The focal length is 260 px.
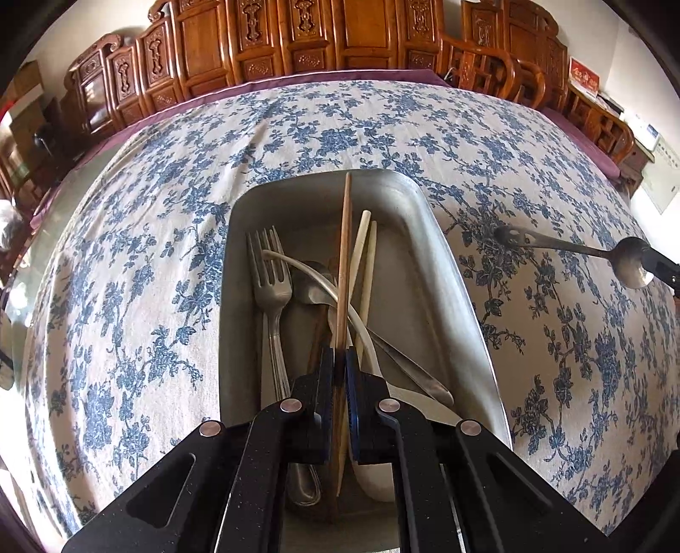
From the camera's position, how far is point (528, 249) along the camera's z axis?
197 millimetres

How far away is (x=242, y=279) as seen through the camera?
150 mm

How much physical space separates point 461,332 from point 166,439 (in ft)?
0.659

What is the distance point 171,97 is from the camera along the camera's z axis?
2.558 feet

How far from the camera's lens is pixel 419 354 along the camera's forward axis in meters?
0.157

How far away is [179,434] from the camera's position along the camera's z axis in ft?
0.435

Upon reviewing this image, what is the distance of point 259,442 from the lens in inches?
2.22

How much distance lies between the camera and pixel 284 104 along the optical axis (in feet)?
1.156

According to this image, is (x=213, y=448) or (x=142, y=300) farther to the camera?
(x=142, y=300)

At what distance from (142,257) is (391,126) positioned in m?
0.340

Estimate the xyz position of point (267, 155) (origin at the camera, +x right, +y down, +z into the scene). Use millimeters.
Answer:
(-85, -159, 272)

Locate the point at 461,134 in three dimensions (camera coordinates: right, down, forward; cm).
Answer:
(17.4, -22.2, 29.7)

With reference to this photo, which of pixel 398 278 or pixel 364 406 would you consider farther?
pixel 398 278

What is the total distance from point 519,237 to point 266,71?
3.808 ft

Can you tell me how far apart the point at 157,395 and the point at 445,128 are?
0.450 m

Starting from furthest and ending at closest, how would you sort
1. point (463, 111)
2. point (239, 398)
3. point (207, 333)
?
point (463, 111) → point (207, 333) → point (239, 398)

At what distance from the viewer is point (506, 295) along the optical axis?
0.175m

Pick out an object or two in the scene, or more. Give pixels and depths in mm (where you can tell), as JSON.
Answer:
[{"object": "fork", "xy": [268, 272], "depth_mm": 164}, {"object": "brown wooden chopstick", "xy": [345, 238]}, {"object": "metal tray", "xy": [446, 272], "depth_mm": 136}]
